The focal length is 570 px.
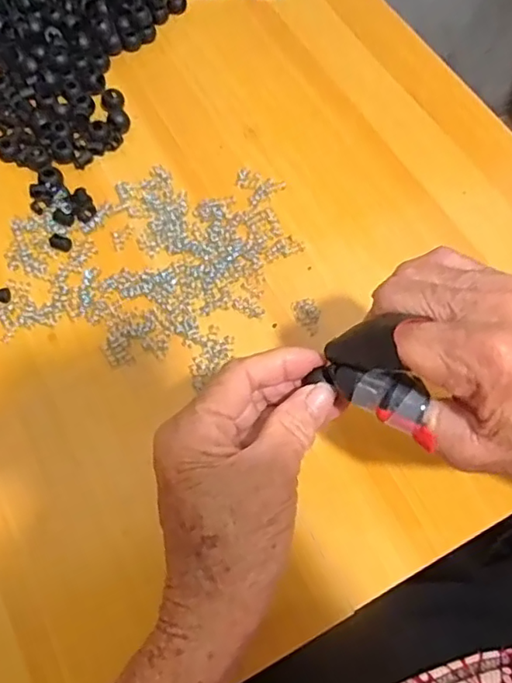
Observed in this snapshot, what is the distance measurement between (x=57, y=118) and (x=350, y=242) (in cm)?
24.6

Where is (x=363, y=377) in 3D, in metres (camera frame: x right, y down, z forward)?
(0.048, 0.016, 0.256)

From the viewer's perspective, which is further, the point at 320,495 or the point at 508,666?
the point at 320,495

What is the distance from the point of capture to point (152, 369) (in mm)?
368

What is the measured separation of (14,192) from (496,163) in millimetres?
365

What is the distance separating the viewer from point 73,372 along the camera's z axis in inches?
14.45

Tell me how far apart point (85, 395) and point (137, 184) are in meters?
0.169

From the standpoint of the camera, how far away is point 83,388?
363 millimetres

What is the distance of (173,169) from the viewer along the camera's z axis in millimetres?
442

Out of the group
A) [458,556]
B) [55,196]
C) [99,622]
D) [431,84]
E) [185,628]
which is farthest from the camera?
[431,84]

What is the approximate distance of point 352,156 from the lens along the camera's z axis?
45.0cm

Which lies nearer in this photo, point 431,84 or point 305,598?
point 305,598

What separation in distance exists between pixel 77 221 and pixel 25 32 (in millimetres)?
182

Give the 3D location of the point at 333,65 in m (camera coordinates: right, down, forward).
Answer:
(0.066, -0.233, 0.495)

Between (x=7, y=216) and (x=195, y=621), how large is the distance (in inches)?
12.70

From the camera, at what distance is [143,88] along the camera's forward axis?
48.0 cm

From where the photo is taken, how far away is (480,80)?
100.0cm

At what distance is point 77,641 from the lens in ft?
0.972

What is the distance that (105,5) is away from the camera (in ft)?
1.621

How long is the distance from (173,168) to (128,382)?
0.580ft

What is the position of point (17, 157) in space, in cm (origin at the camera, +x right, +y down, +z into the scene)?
(-18.1, -13.8, 44.2)

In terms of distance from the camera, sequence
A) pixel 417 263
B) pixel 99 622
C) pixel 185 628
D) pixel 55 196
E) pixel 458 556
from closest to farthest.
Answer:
pixel 185 628 → pixel 417 263 → pixel 99 622 → pixel 458 556 → pixel 55 196
